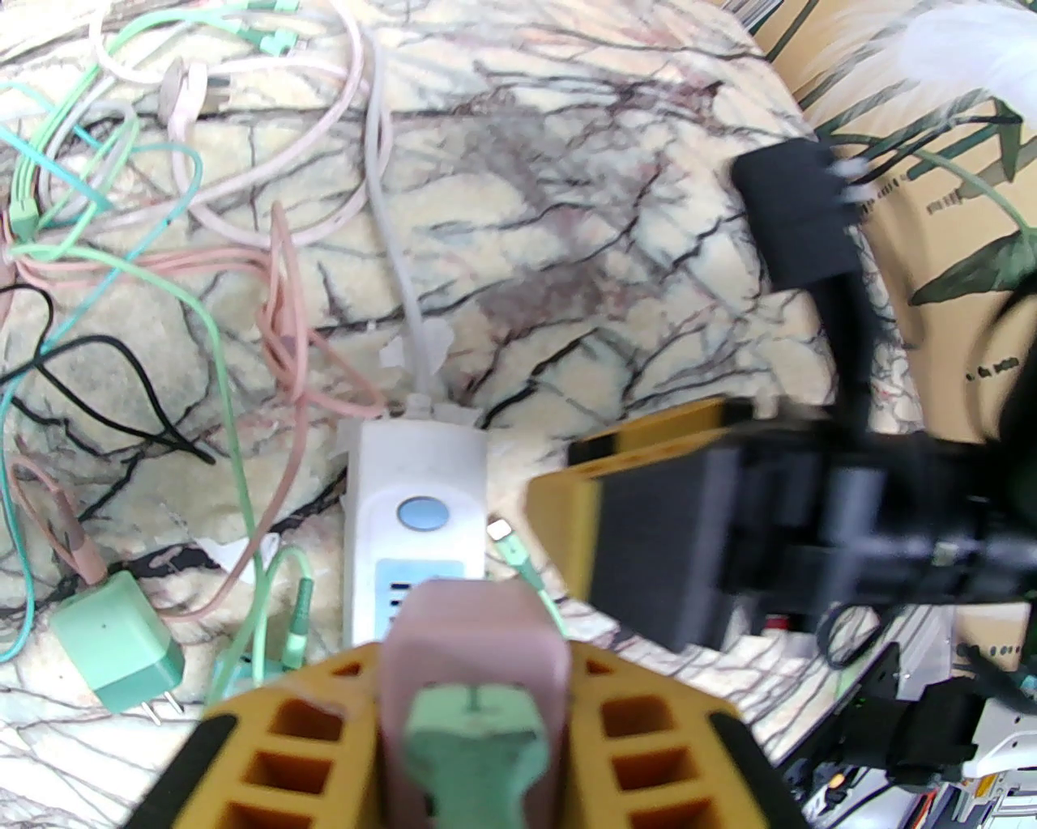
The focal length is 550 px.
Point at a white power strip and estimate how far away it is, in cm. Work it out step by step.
Location: (416, 479)
Edges: (345, 532), (485, 532)
Size in the image = 485 - 345 = 140 px
Physical size ~ 5.3 cm
Depth = focal length * physical size / size in the image = 550 * 5.3 / 140 = 20.8 cm
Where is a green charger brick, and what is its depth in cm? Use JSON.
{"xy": [109, 628], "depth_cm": 14.4}
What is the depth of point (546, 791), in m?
0.058
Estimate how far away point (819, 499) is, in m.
0.107
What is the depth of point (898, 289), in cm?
46.0
